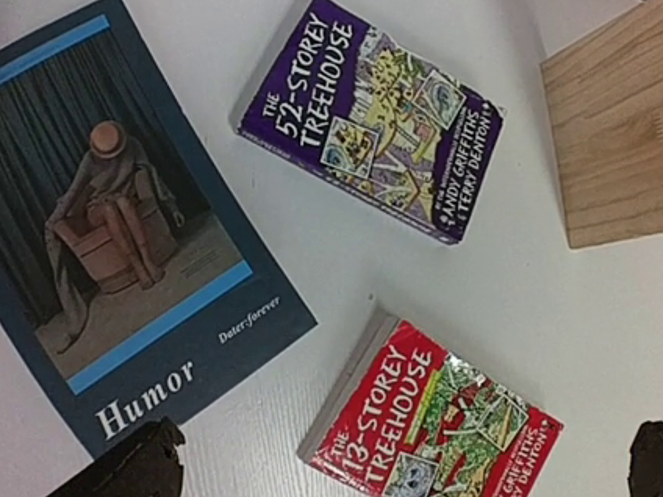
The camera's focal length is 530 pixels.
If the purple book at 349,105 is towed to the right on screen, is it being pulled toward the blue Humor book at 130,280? no
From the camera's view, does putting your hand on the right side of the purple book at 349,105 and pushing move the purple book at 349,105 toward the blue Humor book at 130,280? yes
